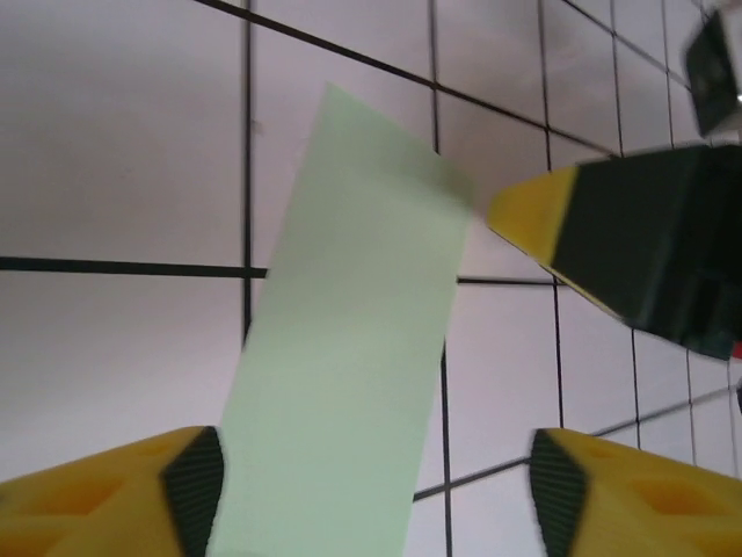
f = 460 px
Hey, is the paper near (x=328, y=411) within 7.4 inches of your fingertips right now? Reply YES or NO. YES
